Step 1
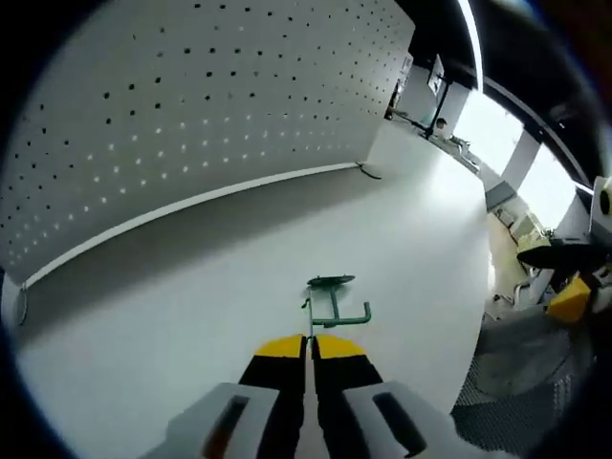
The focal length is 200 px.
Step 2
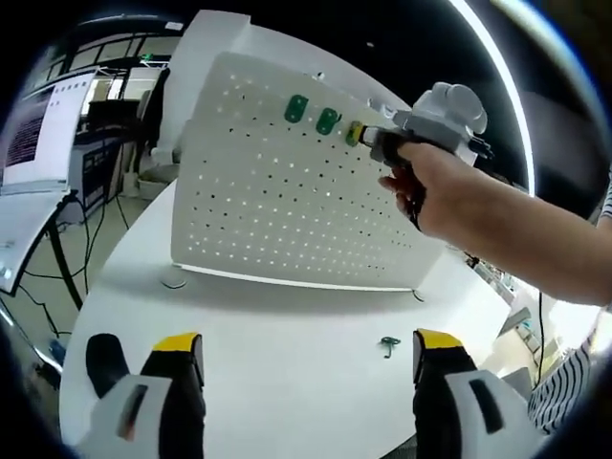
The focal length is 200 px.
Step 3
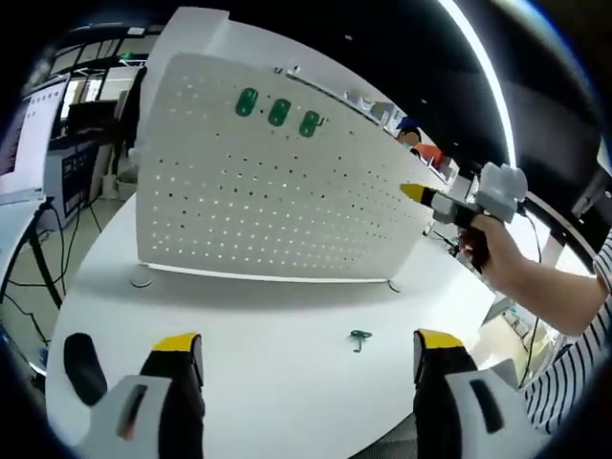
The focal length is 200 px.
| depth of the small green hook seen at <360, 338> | 364 millimetres |
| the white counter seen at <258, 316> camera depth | 328 millimetres |
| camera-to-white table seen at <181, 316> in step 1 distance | 133 millimetres |
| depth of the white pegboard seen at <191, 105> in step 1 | 139 millimetres |
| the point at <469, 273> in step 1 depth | 258 millimetres |
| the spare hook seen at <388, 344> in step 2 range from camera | 353 millimetres |
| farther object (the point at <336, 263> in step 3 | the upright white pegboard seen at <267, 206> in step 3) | The point at <336, 263> in step 3 |
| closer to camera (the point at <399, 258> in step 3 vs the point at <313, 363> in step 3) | The point at <313, 363> in step 3 |
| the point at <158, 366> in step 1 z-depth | 98 millimetres |
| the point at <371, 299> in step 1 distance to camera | 188 millimetres |
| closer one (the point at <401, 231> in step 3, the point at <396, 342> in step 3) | The point at <396, 342> in step 3 |
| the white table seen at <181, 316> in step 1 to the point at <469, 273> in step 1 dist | 401 millimetres |
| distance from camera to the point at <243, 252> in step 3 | 366 millimetres |
